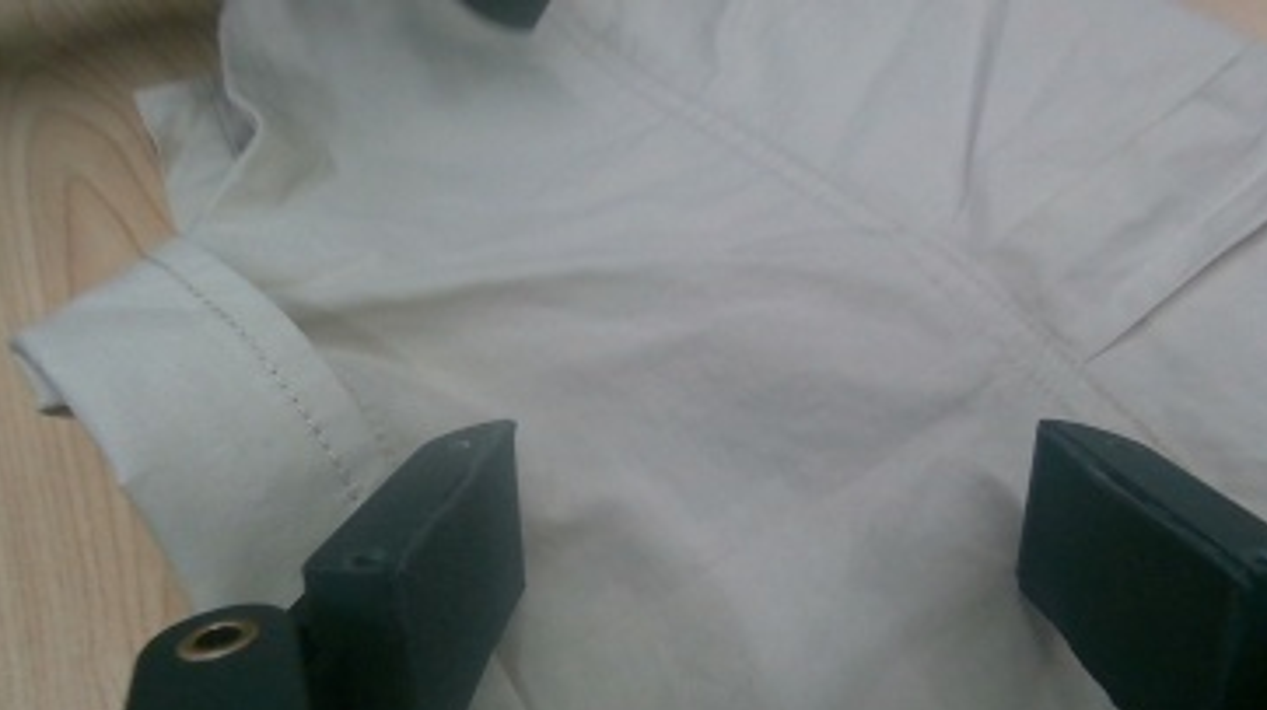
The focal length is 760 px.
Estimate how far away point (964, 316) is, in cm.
13.3
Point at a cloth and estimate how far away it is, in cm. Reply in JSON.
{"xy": [757, 299], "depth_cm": 13.5}
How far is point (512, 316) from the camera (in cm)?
12.9
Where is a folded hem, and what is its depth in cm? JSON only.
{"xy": [162, 368], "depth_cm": 8.2}
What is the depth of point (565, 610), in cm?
10.5
